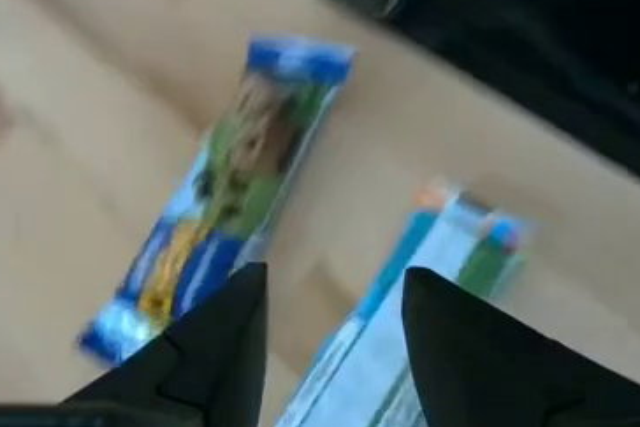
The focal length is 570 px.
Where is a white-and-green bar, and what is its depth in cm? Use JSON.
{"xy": [363, 376], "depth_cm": 14.9}
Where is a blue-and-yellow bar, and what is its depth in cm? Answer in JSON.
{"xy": [229, 192], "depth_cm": 18.5}
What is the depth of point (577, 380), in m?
0.063
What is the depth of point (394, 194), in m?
0.203
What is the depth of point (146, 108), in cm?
23.0
